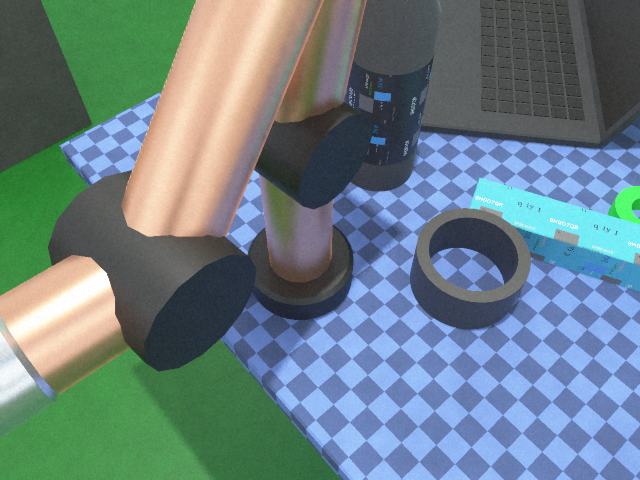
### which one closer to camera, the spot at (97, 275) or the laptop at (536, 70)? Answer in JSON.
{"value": "spot at (97, 275)"}

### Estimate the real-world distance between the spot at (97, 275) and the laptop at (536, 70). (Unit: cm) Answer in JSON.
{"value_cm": 59.7}

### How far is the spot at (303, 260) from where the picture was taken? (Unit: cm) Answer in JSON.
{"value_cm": 49.5}

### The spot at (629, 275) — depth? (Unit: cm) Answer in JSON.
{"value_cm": 54.6}

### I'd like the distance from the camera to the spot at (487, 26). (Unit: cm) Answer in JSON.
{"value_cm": 76.3}

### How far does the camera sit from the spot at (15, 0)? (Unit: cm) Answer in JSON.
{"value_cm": 141.4}

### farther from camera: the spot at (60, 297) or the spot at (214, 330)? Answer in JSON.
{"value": "spot at (214, 330)"}

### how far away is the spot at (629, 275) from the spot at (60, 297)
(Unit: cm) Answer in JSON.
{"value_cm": 47.6}

